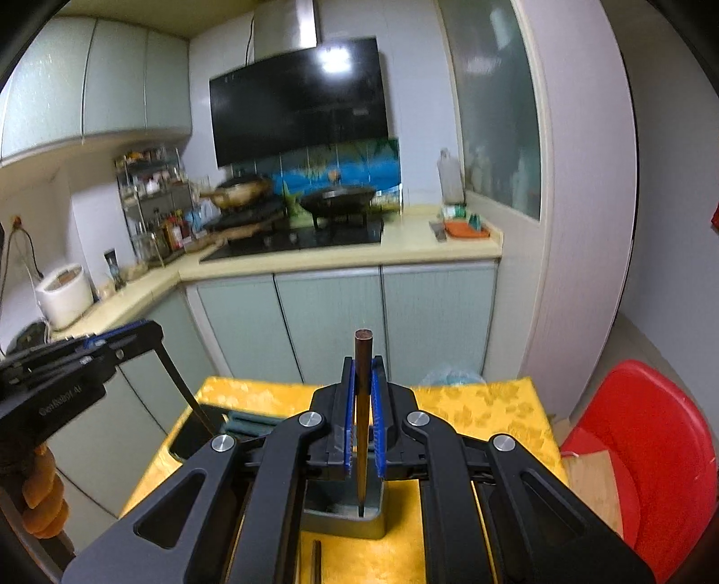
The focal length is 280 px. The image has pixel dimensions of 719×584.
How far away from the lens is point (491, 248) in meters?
0.781

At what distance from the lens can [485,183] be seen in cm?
90.2

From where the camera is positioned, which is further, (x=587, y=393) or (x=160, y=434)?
(x=160, y=434)

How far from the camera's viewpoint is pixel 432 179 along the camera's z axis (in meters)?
1.216

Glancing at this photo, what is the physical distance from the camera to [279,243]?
103.7 centimetres

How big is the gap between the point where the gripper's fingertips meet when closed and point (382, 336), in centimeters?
85.7

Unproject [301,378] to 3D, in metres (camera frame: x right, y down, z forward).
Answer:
(-0.242, 0.341, 1.127)

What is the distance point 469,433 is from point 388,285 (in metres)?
0.585

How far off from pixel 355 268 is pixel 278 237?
42.6cm

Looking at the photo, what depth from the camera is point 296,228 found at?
1.195 meters

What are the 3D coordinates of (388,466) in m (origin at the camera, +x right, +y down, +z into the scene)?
(0.008, 0.045, 0.065)

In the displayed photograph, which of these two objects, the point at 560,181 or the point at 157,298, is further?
the point at 157,298

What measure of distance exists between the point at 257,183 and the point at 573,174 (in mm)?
1071

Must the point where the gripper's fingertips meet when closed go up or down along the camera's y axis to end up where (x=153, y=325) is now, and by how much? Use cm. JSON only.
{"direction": "up", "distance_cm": 1.9}

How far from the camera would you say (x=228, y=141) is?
3.524 feet

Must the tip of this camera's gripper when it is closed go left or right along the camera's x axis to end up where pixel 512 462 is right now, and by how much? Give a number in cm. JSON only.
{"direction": "right", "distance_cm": 4.0}

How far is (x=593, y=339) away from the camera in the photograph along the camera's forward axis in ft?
1.932

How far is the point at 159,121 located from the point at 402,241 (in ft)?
4.371

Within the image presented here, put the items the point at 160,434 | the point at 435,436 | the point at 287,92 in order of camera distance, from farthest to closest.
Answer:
the point at 287,92
the point at 160,434
the point at 435,436

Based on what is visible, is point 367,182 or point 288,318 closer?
point 288,318

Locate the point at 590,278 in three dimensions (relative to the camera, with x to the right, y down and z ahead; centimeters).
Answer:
(58.2, -4.9, 51.4)

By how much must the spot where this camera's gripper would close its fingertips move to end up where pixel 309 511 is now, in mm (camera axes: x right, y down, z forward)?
(-46, 155, 63)

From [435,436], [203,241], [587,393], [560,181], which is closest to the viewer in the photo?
[435,436]

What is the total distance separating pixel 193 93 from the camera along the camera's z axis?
3.429 feet

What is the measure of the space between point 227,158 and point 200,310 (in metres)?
0.739

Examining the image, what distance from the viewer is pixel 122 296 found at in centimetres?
79.4
